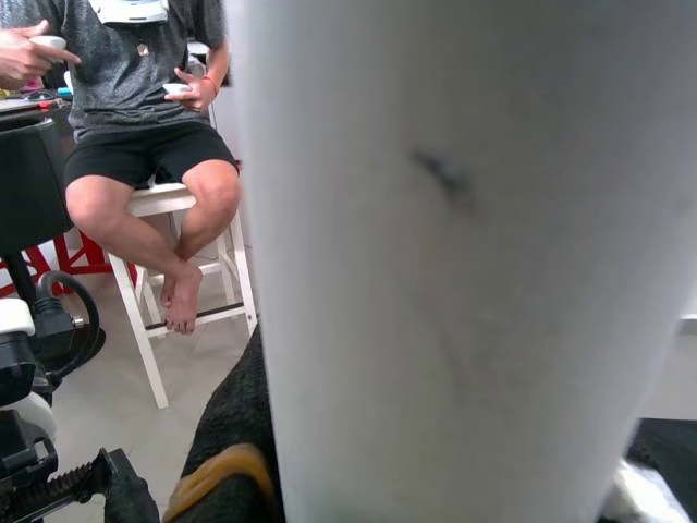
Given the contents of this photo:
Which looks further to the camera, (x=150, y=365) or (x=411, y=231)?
(x=150, y=365)

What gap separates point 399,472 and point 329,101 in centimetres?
4.2

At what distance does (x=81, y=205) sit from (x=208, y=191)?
258 millimetres

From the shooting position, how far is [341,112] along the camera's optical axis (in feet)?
0.119

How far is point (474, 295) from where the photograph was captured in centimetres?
4.0

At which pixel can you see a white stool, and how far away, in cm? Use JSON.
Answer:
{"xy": [164, 201], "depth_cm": 99.0}

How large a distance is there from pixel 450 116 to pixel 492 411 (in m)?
0.031

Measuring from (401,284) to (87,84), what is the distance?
1120mm

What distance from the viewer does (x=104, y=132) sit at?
945 mm

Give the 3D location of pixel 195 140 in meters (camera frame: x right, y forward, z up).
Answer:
(-0.348, 0.990, 0.263)

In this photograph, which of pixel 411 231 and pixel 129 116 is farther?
pixel 129 116

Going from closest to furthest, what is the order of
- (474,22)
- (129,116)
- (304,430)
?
1. (474,22)
2. (304,430)
3. (129,116)

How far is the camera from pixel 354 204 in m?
0.039

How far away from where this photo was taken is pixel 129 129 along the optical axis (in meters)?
0.951

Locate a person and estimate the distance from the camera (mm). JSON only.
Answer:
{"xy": [143, 120], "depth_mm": 954}

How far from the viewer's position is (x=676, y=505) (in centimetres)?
6.1

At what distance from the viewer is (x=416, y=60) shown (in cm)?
3.3

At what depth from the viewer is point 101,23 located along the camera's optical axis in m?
0.918

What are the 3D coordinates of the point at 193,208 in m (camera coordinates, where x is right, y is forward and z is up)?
(-0.355, 0.996, 0.109)
